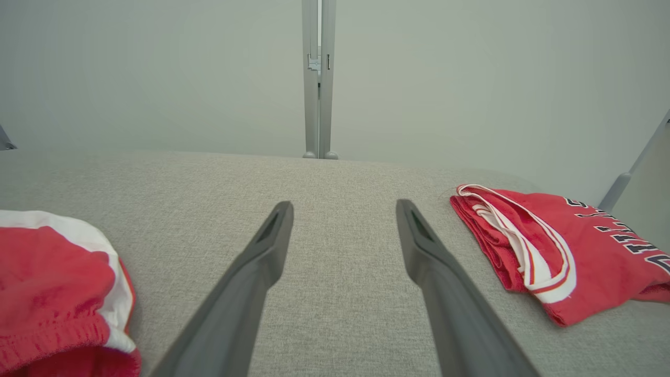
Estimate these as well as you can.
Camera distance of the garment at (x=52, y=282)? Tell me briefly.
It's about 0.155m away.
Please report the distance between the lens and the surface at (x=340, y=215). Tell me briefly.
Maybe 0.298m.
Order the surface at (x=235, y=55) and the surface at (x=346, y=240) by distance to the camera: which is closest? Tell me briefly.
The surface at (x=346, y=240) is closest.
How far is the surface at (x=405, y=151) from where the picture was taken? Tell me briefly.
The camera is 0.760m from the surface at (x=405, y=151).
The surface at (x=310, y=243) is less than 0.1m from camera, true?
no
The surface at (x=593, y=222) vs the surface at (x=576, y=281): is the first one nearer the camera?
no
